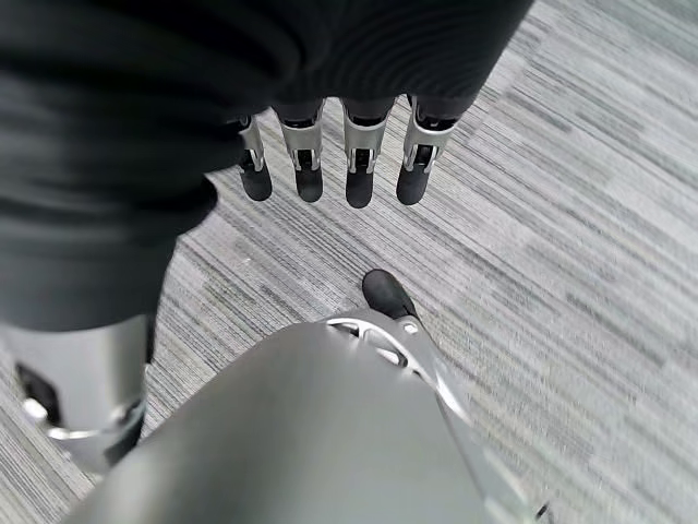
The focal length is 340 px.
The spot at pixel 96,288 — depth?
It's 6.0 cm away.
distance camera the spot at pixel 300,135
I'd say 14.5 cm.
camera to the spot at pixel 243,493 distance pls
I'd estimate 7.9 cm.
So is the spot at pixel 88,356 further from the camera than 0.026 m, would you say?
Yes.
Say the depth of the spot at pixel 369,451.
Looks like 11.4 cm.
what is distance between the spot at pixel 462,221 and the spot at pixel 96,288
Straight line: 57.3 cm.
